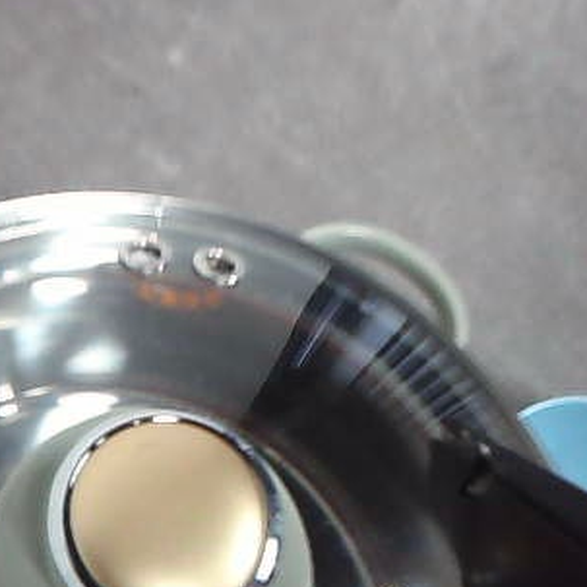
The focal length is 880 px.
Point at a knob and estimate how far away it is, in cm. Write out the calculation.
Position in the image: (171, 527)
Edges: (66, 520), (268, 520)
Span in the image = 268 - 66 = 202 px
Physical span: about 4.0 cm
Depth = focal length * physical span / span in the image = 880 * 4.0 / 202 = 17.4 cm
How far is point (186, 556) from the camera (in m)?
0.17
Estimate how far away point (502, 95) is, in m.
0.55
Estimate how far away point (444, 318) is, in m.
0.30
